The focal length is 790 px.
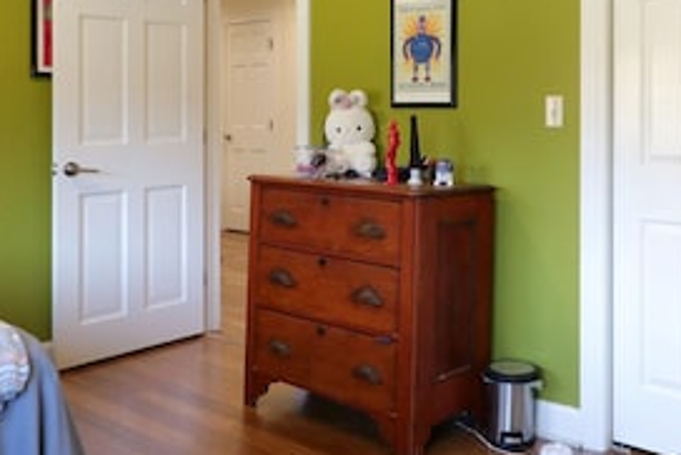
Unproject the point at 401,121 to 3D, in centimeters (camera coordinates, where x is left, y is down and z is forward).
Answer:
(-26, -45, 331)

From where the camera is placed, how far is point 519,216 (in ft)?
9.61

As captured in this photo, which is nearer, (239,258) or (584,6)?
(584,6)

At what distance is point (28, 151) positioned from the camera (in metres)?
3.82

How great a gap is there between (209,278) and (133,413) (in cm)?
117

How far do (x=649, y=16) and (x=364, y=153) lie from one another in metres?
1.24

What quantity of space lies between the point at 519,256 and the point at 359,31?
124cm

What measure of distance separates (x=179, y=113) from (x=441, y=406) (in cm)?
210

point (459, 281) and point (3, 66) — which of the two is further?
point (3, 66)

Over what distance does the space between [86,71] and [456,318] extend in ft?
6.85

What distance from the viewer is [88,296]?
397 cm

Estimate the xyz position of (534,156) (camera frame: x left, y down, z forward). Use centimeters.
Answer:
(-72, -26, 285)

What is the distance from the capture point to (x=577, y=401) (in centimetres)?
283

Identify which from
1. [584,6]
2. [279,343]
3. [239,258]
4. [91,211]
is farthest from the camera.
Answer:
[239,258]

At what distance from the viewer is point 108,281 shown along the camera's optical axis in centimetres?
403

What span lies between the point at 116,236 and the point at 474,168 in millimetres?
1851

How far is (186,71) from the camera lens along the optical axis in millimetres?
4123

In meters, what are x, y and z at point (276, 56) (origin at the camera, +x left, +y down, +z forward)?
(0.56, -1.58, 7.26)

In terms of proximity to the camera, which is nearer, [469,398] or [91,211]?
[469,398]

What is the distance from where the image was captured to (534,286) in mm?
2915

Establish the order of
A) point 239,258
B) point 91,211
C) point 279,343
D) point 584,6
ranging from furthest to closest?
1. point 239,258
2. point 91,211
3. point 279,343
4. point 584,6

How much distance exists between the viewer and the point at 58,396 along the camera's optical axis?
183 centimetres

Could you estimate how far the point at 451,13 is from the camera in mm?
3022
